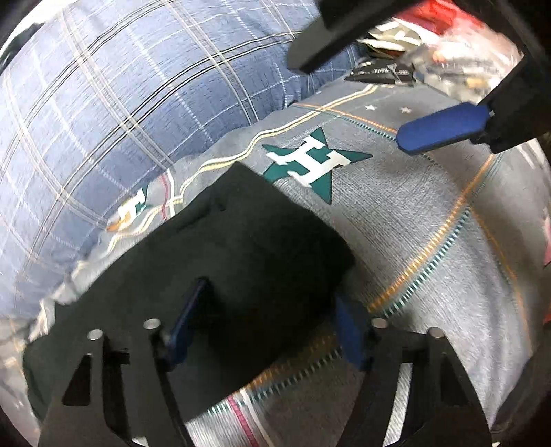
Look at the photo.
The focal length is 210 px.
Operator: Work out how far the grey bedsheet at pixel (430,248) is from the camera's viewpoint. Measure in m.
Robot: 0.108
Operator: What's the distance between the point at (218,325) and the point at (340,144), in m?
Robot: 0.183
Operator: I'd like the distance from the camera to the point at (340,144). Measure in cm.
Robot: 18.5
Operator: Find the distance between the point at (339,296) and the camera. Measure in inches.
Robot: 3.8
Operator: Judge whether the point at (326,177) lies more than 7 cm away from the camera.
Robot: yes
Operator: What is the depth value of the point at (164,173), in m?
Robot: 0.287
